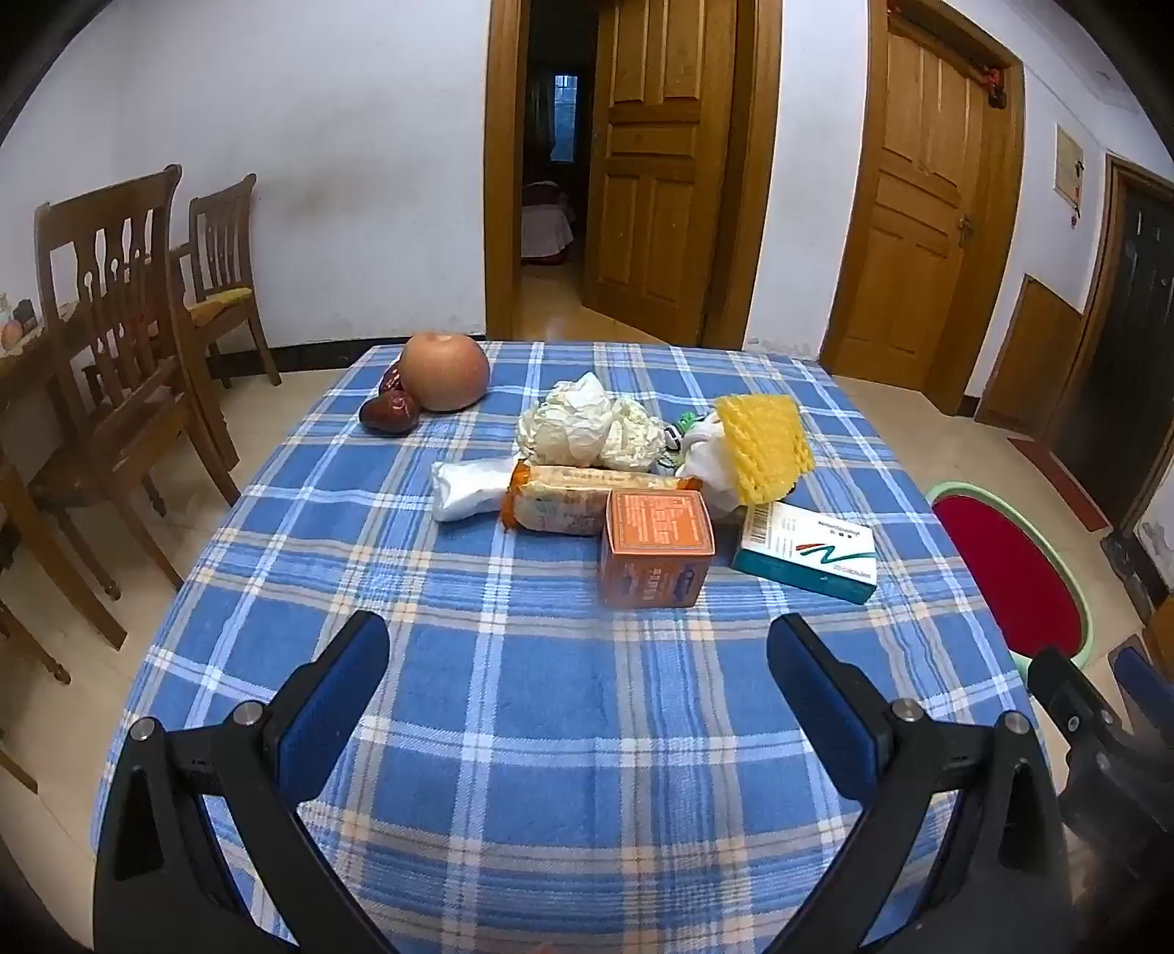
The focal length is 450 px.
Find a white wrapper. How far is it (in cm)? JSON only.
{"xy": [470, 489], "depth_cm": 25.0}
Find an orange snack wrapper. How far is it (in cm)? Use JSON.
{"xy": [580, 500], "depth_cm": 23.8}
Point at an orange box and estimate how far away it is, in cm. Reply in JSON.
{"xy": [657, 547], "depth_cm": 20.1}
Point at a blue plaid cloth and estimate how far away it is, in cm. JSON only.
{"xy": [514, 698], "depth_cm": 18.4}
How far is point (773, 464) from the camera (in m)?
0.215
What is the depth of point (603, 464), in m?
0.275
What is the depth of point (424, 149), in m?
1.153
